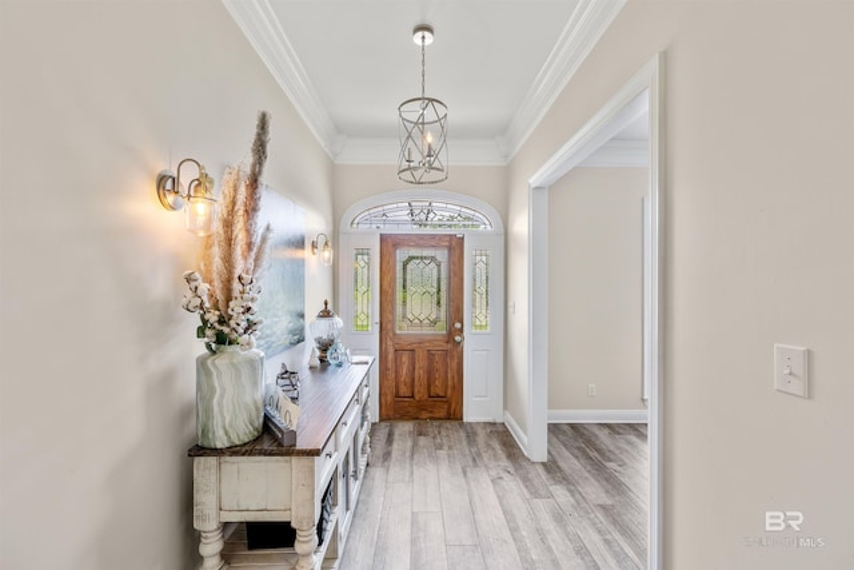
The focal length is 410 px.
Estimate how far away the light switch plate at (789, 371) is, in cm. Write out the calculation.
Edges: (791, 345), (791, 395)
Actual size ≈ 12.6 cm
Size in pixels = 395 - 345 = 50 px
Depth = focal length × actual size / size in pixels = 410 × 12.6 / 50 = 103.3 cm
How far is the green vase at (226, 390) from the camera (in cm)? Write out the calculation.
Edges: (230, 345), (230, 447)
Actual size ≈ 37.6 cm
Size in pixels = 447 - 345 = 102 px
Depth = focal length × actual size / size in pixels = 410 × 37.6 / 102 = 151.1 cm
